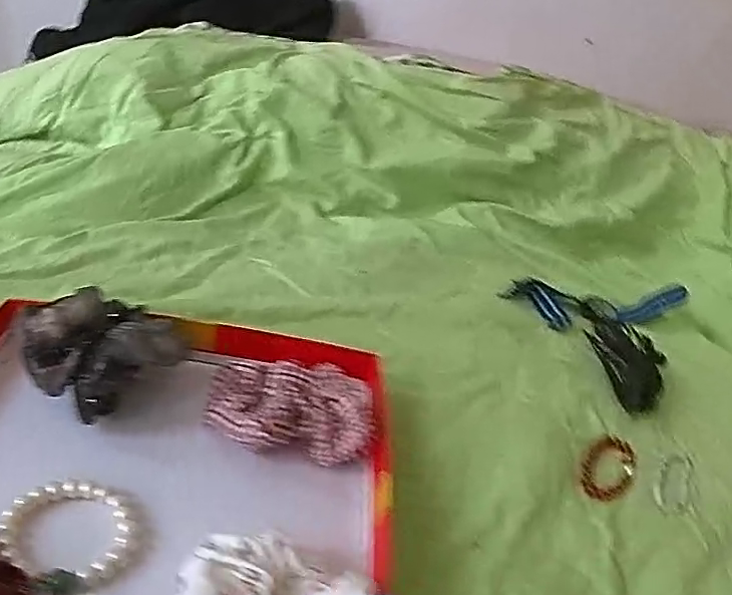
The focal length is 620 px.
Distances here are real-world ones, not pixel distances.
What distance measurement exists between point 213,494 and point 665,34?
100.3 cm

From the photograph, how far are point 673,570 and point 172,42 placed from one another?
725 mm

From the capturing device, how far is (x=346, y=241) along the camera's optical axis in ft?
1.992

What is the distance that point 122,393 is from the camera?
1.155ft

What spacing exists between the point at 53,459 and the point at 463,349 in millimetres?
311

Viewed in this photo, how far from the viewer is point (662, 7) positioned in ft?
2.832

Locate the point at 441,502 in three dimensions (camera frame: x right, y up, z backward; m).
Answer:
(0.045, -0.113, -0.337)

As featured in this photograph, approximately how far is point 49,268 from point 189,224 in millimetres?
152

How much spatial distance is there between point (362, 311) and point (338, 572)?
0.253 meters

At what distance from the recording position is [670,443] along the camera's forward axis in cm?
44.2

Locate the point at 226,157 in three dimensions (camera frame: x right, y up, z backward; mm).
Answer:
(-143, 155, -647)

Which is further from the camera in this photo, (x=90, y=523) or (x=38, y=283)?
(x=38, y=283)

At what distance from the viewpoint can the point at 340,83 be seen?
0.679m

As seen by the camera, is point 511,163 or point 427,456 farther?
point 511,163

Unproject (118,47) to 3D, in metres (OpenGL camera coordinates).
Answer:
(-0.274, 0.318, -0.666)

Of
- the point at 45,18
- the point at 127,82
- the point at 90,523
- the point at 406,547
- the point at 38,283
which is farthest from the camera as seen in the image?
the point at 45,18

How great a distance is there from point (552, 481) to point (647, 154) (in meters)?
0.507

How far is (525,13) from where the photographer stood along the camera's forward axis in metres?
0.890

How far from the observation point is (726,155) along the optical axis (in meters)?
0.707

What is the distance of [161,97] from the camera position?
672 millimetres

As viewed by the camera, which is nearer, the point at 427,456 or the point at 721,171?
the point at 427,456

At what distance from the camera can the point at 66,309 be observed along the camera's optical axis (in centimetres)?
33.7

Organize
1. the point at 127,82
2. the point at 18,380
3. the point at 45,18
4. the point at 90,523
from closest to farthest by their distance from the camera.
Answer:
the point at 90,523, the point at 18,380, the point at 127,82, the point at 45,18
